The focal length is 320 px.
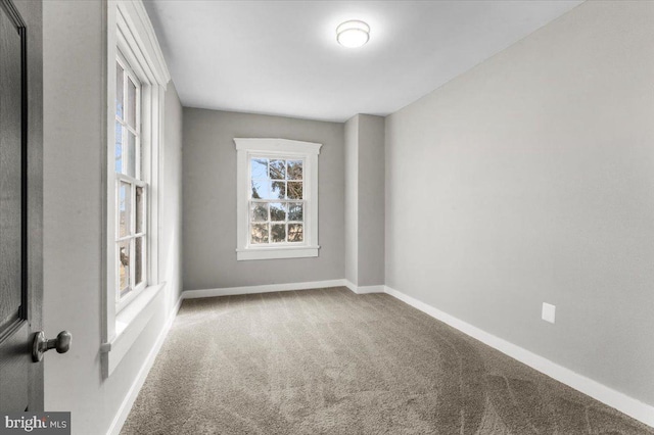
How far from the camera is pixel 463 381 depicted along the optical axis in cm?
217

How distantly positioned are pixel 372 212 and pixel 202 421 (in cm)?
331

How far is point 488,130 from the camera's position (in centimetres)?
287

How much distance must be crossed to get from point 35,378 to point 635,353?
2.73 m

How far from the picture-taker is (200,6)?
215 centimetres

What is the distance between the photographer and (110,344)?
1.51 meters

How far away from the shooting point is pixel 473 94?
3.04m

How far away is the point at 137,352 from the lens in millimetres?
2090

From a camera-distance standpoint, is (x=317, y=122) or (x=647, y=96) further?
(x=317, y=122)

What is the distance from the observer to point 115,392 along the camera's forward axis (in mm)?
1677

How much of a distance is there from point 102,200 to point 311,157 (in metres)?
3.45

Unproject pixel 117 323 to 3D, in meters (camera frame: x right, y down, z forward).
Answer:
(-1.19, 0.60, 1.80)

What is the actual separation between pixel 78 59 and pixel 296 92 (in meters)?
2.62

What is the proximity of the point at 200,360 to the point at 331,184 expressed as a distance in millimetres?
3072

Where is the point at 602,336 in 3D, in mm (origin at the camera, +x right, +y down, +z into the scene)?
(1731, 748, 2000)

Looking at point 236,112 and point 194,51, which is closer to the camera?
point 194,51

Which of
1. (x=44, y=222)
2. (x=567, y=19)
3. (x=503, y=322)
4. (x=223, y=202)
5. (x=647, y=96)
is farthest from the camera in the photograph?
(x=223, y=202)

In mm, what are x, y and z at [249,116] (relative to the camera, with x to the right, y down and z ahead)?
(-1088, -1420, 4488)

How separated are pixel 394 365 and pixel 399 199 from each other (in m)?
2.37

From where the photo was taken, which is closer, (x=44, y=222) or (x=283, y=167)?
(x=44, y=222)

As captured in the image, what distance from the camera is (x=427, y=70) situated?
123 inches

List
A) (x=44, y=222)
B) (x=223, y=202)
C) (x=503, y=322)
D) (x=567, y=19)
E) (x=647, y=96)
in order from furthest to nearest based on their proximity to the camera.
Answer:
(x=223, y=202) > (x=503, y=322) > (x=567, y=19) > (x=647, y=96) > (x=44, y=222)

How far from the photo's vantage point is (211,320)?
3387mm
